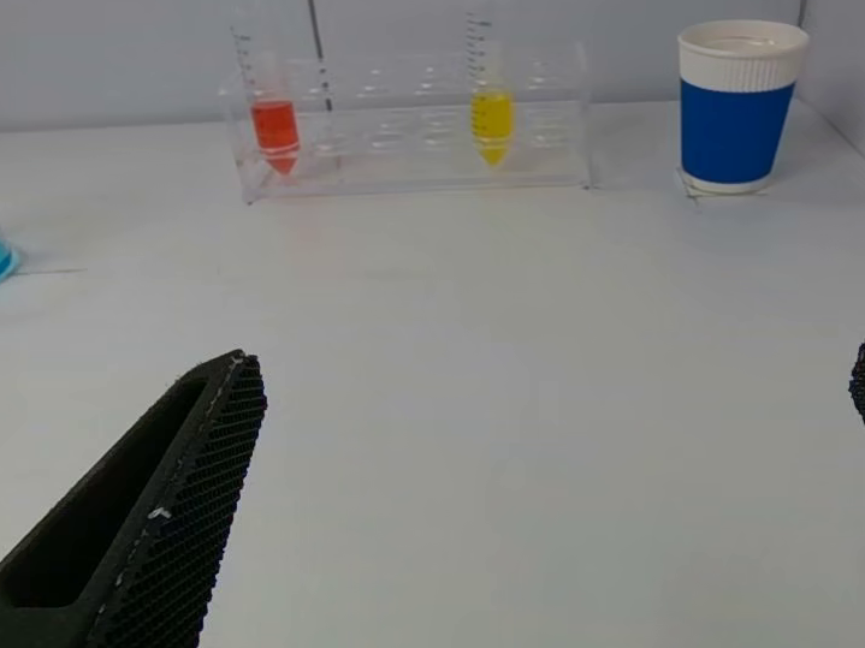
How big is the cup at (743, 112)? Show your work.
Real size ~ 10.7 cm
Edge pixels: (743, 21), (743, 191)
Size in pixels = 191 - 21 = 170 px
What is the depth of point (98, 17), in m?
0.629
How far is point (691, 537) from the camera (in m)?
0.280
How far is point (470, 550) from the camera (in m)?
0.281
